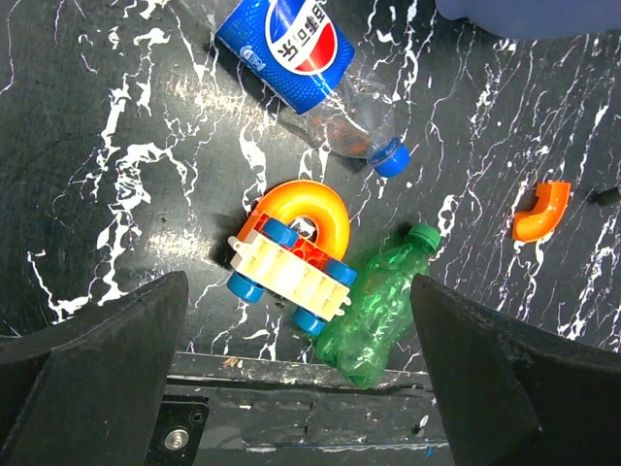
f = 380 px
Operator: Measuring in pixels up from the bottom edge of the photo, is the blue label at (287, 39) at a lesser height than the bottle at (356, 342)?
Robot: no
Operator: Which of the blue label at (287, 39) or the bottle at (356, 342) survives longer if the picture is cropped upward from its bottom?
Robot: the blue label
